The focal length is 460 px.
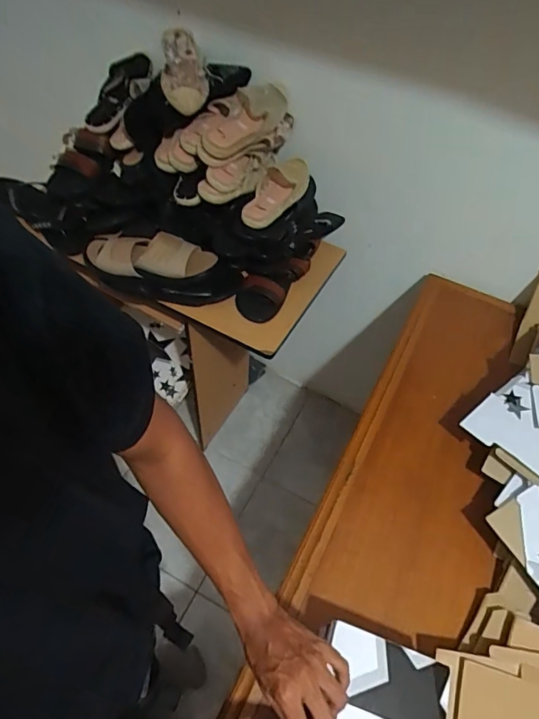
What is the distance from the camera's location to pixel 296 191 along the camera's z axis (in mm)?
935

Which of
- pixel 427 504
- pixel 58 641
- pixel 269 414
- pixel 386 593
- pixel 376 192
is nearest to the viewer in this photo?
pixel 58 641

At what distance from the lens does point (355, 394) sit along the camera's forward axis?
5.609 feet

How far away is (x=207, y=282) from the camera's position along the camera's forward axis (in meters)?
0.97

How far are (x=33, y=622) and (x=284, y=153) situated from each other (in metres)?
1.01

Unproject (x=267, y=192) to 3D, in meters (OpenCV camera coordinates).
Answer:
(-0.004, -0.345, 0.944)

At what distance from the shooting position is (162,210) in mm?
1008

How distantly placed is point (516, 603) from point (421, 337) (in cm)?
52.4

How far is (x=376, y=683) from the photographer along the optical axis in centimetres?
53.0

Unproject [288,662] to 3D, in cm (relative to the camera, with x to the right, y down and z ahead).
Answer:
(2.0, 31.8, 48.0)

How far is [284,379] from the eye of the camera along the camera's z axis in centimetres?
177.7

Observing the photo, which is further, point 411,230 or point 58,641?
point 411,230

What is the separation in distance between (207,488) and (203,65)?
769 millimetres

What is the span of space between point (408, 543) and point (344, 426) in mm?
748

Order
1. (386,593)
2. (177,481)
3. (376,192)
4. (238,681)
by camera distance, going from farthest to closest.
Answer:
(376,192) > (386,593) > (238,681) > (177,481)

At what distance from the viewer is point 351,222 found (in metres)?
1.12

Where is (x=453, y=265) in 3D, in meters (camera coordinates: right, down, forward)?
(0.448, -0.228, 1.114)

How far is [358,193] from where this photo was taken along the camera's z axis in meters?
1.04

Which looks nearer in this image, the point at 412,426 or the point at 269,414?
the point at 412,426

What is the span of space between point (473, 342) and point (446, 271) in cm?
23.1

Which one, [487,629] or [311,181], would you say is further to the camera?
[311,181]

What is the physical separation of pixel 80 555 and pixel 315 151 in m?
0.92

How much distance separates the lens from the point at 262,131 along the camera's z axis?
2.821 feet
